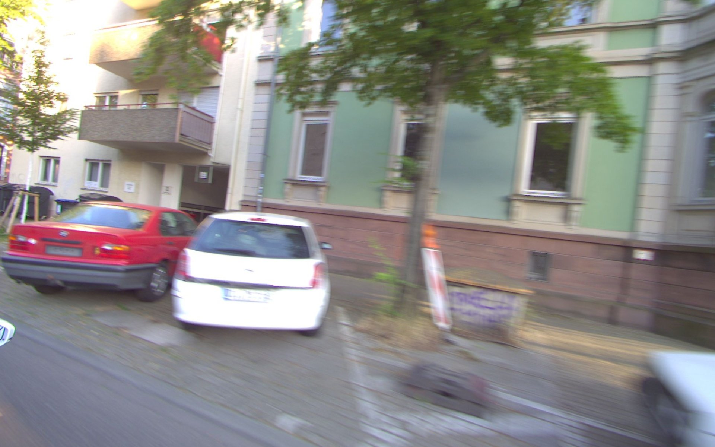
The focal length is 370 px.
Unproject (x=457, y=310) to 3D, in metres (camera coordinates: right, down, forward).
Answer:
(1.52, 1.13, 5.66)

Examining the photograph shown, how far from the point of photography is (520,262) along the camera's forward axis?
28.8 feet

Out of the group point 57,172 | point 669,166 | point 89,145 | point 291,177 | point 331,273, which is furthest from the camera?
point 57,172

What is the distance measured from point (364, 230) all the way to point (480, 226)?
3.16 meters

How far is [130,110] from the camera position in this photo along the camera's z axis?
12.6 meters

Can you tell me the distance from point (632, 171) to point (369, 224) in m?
6.24

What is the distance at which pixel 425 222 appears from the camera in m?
5.39

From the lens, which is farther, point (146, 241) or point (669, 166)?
point (669, 166)

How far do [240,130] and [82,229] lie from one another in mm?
8487

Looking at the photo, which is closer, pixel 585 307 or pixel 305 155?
pixel 585 307

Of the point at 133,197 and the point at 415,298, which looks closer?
the point at 415,298

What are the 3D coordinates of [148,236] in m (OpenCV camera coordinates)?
(-3.03, 0.04, 5.27)

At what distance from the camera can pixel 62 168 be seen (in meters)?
16.6

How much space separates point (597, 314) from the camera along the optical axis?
796 centimetres

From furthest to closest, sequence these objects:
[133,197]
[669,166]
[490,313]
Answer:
[133,197]
[669,166]
[490,313]

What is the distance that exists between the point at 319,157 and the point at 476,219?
855 cm

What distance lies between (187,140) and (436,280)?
10.2 metres

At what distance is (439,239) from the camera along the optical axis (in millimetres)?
9573

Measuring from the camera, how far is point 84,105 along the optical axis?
16.1 m

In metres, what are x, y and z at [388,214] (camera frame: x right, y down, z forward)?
(0.83, -0.50, 10.23)

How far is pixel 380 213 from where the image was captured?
10322 millimetres

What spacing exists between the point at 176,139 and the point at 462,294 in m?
10.2

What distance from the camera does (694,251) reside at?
23.1 feet
